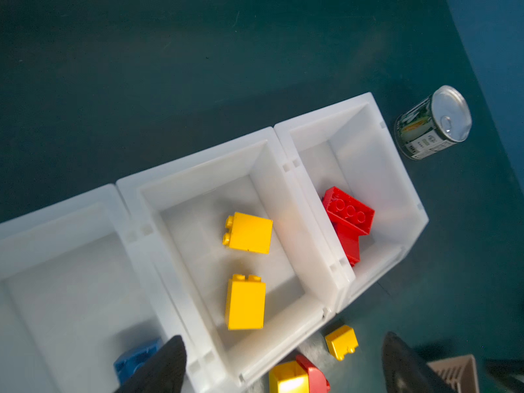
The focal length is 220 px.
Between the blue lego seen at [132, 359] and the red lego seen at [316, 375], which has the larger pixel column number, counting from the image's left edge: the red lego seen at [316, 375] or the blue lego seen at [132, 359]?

the red lego

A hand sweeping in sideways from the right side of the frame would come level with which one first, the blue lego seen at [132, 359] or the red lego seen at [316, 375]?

the red lego

